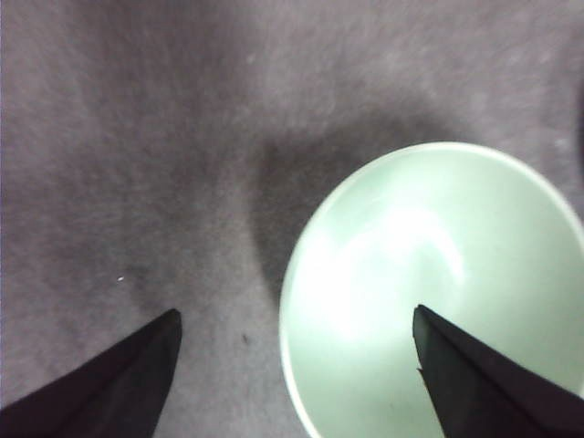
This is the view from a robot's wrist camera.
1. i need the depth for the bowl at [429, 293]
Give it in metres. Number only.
0.208
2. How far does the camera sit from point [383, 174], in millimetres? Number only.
165
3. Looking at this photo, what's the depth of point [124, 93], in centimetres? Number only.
19.1
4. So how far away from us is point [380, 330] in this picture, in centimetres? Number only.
20.3
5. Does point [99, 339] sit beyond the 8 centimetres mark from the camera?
Yep.
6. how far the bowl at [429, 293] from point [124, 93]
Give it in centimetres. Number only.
17.5
